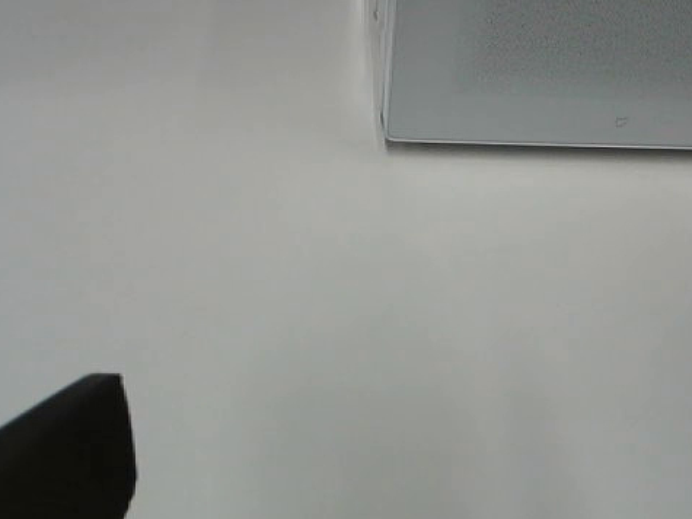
Q1. What planar move lines the claw up with the microwave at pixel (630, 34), no forward motion? Tell me briefly.
A1. It needs 13.6 cm right and 2.9 cm up.

Q2. How far forward is the microwave, measured from the fingertips along where the gripper points? Tell me briefly.
A2. The microwave is 37.5 cm ahead.

